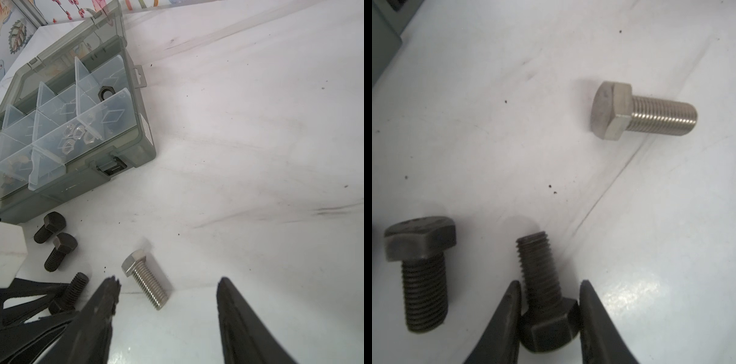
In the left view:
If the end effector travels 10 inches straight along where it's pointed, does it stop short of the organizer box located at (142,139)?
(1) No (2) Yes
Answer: 1
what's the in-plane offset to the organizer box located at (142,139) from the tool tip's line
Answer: 0.8 inches to the left, 0.8 inches up
